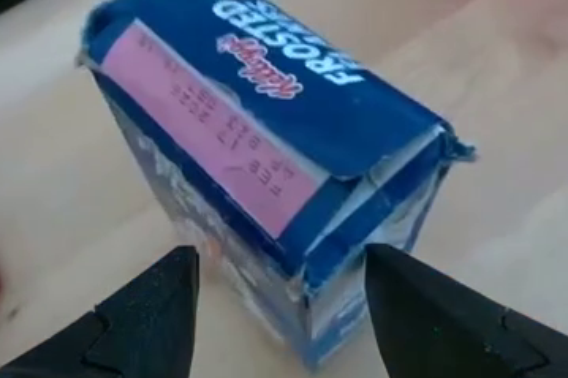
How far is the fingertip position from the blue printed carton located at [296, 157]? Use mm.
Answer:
~29 mm
